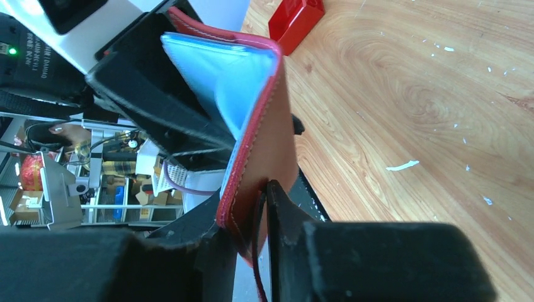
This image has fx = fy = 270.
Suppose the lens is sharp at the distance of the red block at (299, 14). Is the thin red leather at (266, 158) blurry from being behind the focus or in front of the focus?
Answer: in front of the focus
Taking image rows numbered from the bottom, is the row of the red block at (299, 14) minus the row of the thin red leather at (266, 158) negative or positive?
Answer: positive
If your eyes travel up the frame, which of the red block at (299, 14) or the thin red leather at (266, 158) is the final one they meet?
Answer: the red block
